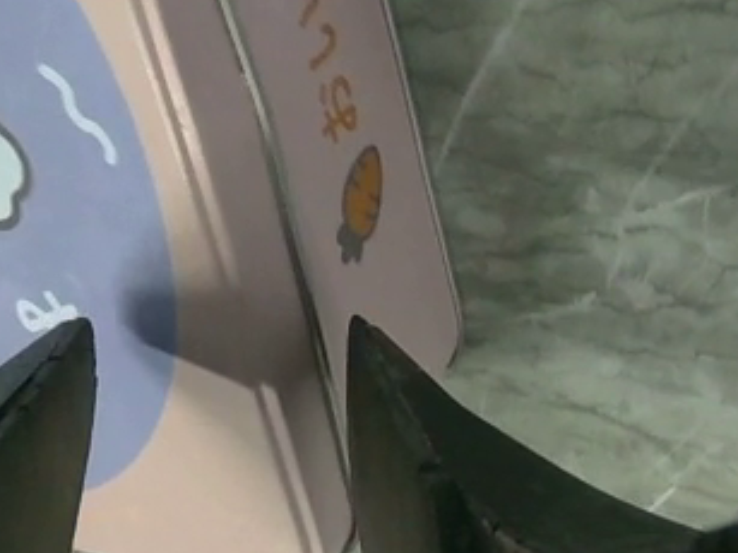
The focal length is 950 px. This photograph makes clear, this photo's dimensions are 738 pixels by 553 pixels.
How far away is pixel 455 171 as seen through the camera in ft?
0.620

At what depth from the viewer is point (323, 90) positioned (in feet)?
0.488

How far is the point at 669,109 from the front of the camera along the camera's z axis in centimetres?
16.4

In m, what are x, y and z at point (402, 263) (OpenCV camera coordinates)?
(0.006, -0.003, 0.178)

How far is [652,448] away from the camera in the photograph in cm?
20.9

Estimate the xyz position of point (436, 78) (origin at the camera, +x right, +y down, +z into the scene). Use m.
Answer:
(0.012, -0.037, 0.178)

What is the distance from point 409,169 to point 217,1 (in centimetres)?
6.4

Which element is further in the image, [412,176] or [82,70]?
[412,176]

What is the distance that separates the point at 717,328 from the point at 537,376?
40 mm

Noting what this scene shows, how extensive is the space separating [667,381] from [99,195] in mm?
119

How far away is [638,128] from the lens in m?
0.168

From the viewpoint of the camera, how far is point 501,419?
0.729ft

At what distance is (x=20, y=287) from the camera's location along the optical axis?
0.159m

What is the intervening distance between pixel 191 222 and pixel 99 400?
0.050m

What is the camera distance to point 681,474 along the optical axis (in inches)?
8.24

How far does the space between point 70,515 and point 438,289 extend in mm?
92

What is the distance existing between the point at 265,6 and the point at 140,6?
2.2 centimetres

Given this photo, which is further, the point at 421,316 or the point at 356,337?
the point at 421,316

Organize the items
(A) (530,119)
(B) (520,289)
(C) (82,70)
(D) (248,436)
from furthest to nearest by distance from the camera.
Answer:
(B) (520,289) > (A) (530,119) > (D) (248,436) > (C) (82,70)

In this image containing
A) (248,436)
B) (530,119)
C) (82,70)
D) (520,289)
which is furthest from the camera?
(520,289)

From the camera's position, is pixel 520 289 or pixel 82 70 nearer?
pixel 82 70

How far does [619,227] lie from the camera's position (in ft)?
0.594

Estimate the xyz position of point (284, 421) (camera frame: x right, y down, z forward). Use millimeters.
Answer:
(-13, 22, 147)
